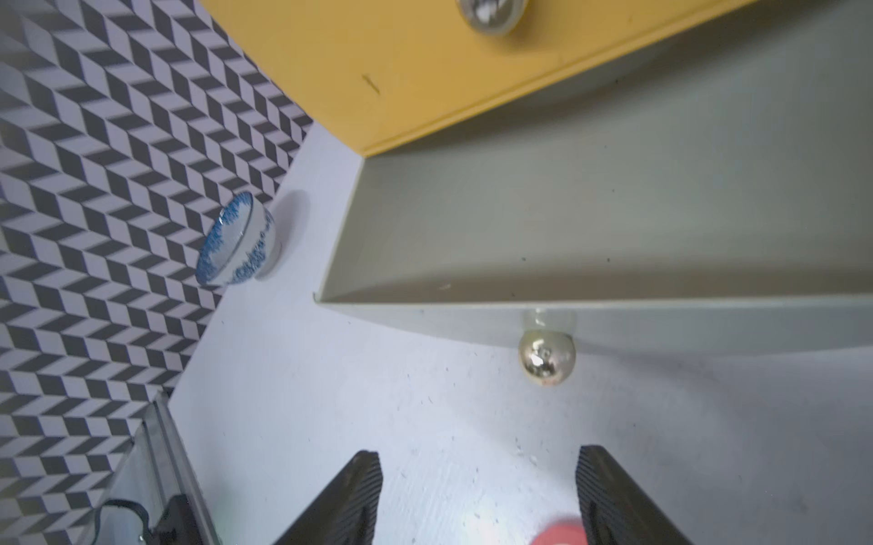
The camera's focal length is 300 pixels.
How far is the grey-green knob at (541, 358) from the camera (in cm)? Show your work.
True size ~ 1.9 cm
Edges: (519, 358), (575, 358)
Size in the image = 575 - 519 = 56 px
Distance = focal length * true size / size in the image = 300 * 1.9 / 56 = 10.2 cm
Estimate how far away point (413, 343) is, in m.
0.228
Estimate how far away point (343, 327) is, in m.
0.279
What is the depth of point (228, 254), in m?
0.416
